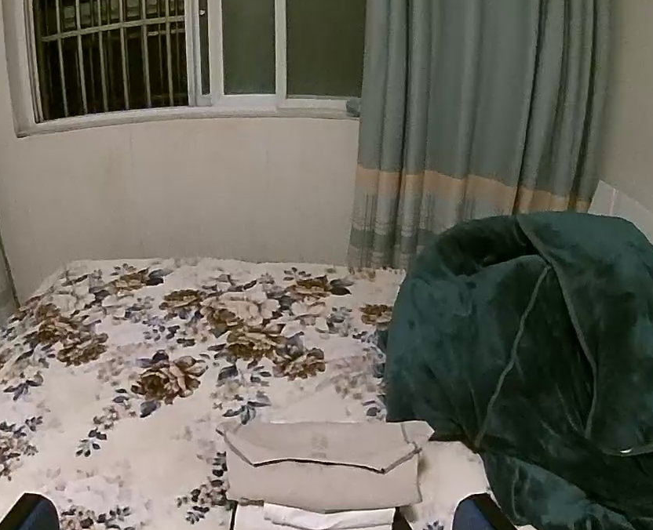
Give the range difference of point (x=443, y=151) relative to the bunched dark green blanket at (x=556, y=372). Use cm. It's 63.0 cm deeper.
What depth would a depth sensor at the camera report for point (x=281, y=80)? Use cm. 154.5 cm, roughly.
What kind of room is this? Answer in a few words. A bedroom
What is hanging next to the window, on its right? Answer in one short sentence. A long curtain is hanging to the right of the window.
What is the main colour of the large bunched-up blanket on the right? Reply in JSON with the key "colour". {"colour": "dark green"}
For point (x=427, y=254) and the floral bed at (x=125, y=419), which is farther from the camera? That would be point (x=427, y=254).
